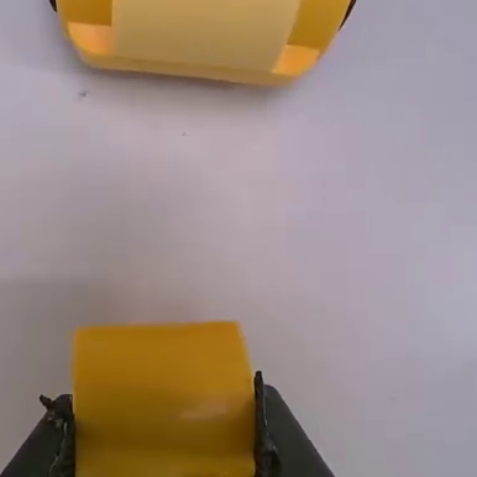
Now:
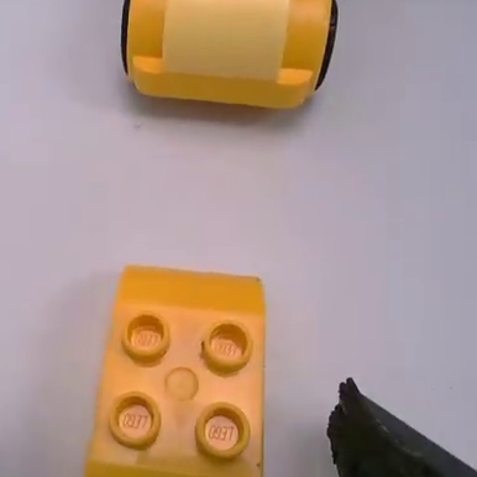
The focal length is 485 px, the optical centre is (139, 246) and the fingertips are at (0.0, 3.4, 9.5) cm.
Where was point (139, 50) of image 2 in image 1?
[75, 17]
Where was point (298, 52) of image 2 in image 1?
[310, 22]
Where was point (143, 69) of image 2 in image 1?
[84, 48]
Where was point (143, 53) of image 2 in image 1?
[83, 21]
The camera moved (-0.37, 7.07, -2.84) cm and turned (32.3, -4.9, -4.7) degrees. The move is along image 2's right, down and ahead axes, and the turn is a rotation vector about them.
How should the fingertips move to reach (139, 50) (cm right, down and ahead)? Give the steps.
Same point in image 1: (75, 17)
Lens distortion: small
Without the rotation = (75, 17) rotated by (-32.3, 4.9, 4.7) degrees = (128, 304)
Disparity in y = 304 - 50 = 254 px
Pixels from centre = 304 - 246 = 58 px
Depth = (focal length × move down - pixels from centre × move ahead) / disparity = (485 × 7.07 - 58 × (-2.84)) / 254 = (3428.95 - (-164.72)) / 254 = 3593.67 / 254 = 14.1 cm
Right of the camera = (x - centre x) × depth / focal length = (139 - 139) × 14.1 / 485 = 0.0 cm
Down from the camera = (y - centre y) × depth / focal length = (50 - 246) × 14.1 / 485 = -5.7 cm
From the fingertips = (right, down, depth) - fingertips = (0.0, -5.7, 14.1) - (0.0, 3.4, 9.5) = (0.0, -9.1, 4.6) cm
Between the fingers? no
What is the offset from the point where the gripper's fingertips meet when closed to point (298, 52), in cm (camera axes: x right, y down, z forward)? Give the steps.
Same point in image 1: (310, 22)
Lens distortion: small
Without the rotation = (310, 22) rotated by (-32.3, 4.9, 4.7) degrees = (349, 323)
Disparity in y = 323 - 52 = 271 px
Pixels from centre = 323 - 246 = 77 px
Depth = (focal length × move down - pixels from centre × move ahead) / disparity = (485 × 7.07 - 77 × (-2.84)) / 271 = (3428.95 - (-218.68)) / 271 = 3647.63 / 271 = 13.5 cm
Right of the camera = (x - centre x) × depth / focal length = (298 - 139) × 13.5 / 485 = 4.4 cm
Down from the camera = (y - centre y) × depth / focal length = (52 - 246) × 13.5 / 485 = -5.4 cm
From the fingertips = (right, down, depth) - fingertips = (4.4, -5.4, 13.5) - (0.0, 3.4, 9.5) = (4.4, -8.8, 4.0) cm
Between the fingers? no
